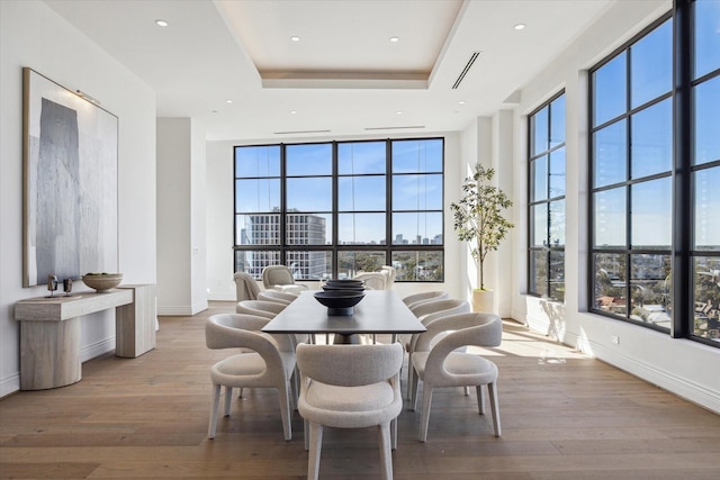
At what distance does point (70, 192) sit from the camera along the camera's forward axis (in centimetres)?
434

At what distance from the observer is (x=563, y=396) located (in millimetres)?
3615

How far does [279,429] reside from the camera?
2.96 m

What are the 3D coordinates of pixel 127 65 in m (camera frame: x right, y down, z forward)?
(-2.91, -2.19, 5.34)

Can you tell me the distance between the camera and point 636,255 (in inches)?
173

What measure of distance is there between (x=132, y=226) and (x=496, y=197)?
539cm

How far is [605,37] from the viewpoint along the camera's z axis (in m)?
4.59

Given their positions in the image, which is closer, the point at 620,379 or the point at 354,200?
the point at 620,379

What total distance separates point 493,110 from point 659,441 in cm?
568

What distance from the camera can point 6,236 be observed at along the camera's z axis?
3598 mm

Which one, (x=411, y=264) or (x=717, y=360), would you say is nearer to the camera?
(x=717, y=360)

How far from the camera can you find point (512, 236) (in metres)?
7.17

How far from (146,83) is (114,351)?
11.9 ft

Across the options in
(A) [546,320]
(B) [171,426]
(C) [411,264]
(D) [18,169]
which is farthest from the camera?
(C) [411,264]

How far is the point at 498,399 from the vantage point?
3.53 metres

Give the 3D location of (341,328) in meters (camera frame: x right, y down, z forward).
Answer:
(-0.11, 0.54, 2.61)

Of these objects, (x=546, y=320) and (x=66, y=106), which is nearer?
(x=66, y=106)

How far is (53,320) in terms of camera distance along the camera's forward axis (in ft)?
12.2

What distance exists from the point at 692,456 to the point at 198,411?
3.33m

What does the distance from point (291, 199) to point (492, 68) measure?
532cm

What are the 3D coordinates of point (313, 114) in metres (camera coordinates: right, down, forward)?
(-0.81, -2.18, 7.38)

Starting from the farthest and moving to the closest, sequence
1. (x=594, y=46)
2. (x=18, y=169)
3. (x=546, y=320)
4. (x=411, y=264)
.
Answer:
1. (x=411, y=264)
2. (x=546, y=320)
3. (x=594, y=46)
4. (x=18, y=169)

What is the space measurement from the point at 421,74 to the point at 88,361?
5.66 m
